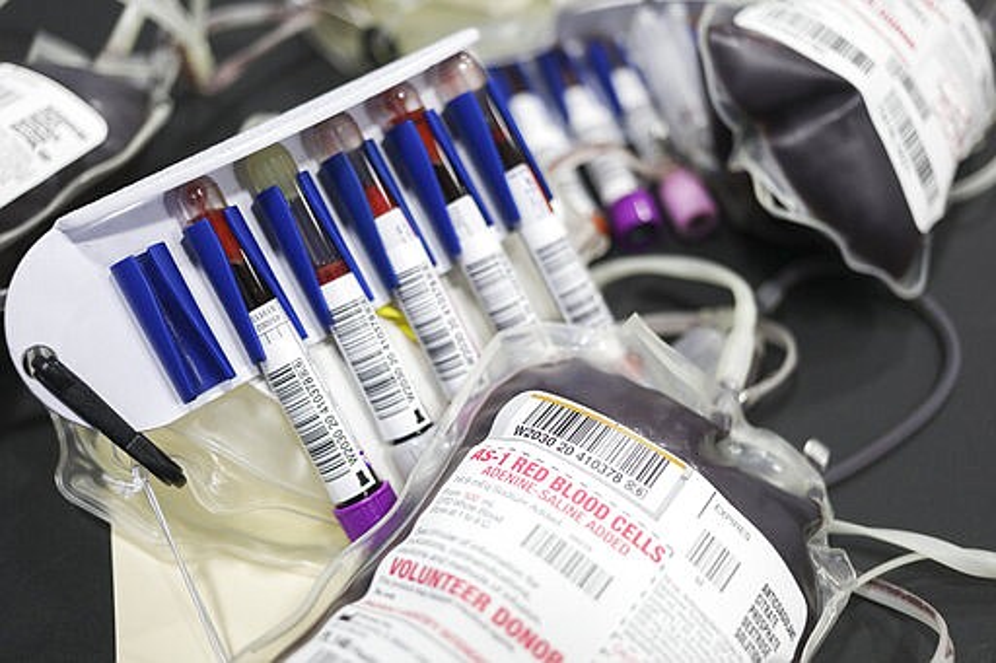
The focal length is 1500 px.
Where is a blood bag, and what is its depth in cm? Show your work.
Location: (594, 520)
Endpoints: (290, 660), (823, 492)
Size in the image = √((823 - 290)² + (660 - 492)²) = 559 px
True size ≈ 12.5 cm
Depth = focal length × true size / size in the image = 1500 × 12.5 / 559 = 33.5 cm
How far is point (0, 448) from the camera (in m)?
0.428
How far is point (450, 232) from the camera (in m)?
0.397
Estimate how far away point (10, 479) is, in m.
0.421
